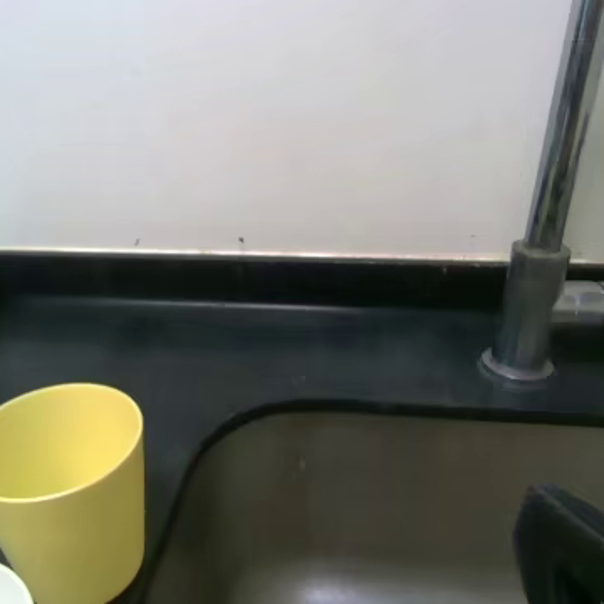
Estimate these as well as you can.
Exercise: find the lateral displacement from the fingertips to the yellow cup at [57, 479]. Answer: Close to 9.9 cm left.
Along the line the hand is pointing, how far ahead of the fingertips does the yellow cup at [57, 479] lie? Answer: Something like 12.8 cm.
